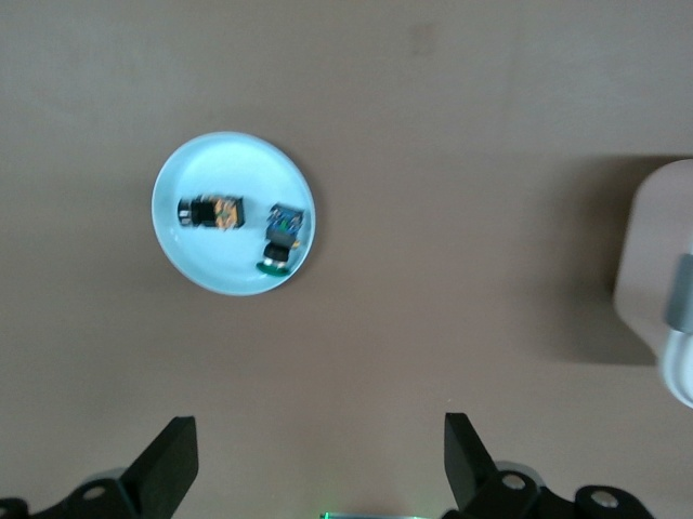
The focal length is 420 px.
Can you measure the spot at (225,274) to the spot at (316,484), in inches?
13.4 in
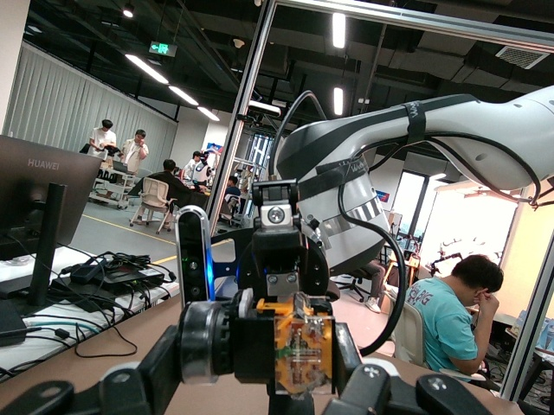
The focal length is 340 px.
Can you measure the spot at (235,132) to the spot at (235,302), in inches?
46.6 in
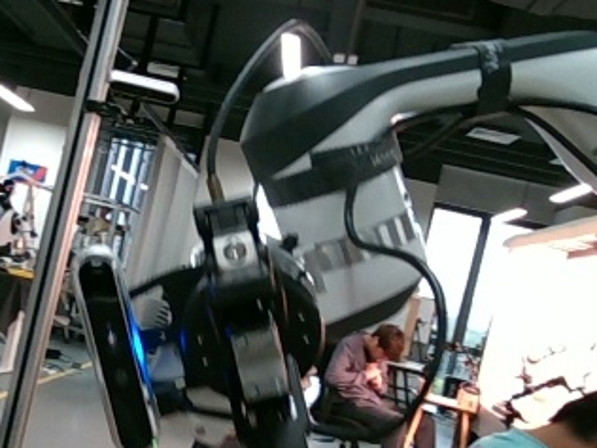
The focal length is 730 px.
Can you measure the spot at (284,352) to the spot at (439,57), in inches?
8.6 in
